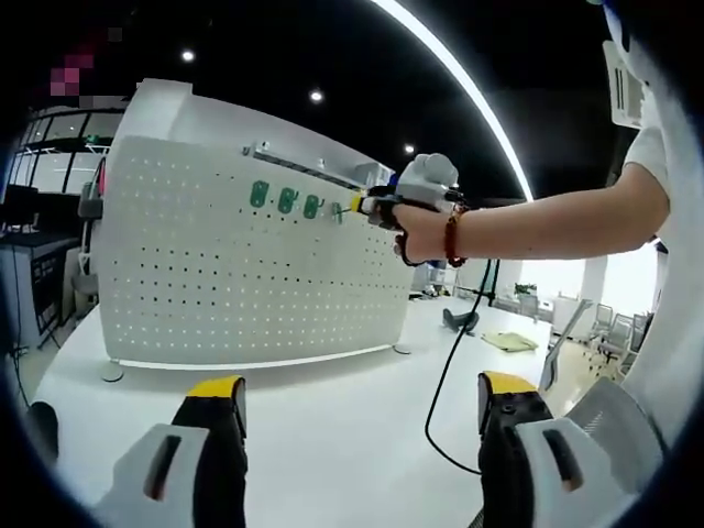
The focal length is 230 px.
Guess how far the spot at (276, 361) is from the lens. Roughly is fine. 42 centimetres
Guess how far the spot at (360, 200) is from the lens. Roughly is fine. 38 centimetres
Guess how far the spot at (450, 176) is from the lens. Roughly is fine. 27 centimetres
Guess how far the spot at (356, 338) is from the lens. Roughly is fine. 55 centimetres
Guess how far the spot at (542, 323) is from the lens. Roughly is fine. 131 centimetres
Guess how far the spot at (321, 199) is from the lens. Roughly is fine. 42 centimetres
